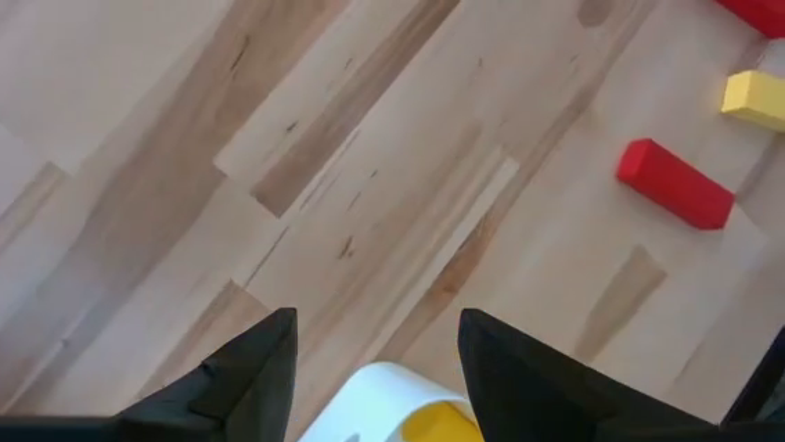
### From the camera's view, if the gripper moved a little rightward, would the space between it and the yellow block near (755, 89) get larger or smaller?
Smaller

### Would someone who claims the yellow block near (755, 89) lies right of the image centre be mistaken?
No

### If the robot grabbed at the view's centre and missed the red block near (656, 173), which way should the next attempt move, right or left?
Right

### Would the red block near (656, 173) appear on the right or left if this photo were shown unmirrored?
Right

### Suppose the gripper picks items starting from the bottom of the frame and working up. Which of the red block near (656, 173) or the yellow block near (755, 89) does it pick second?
The yellow block

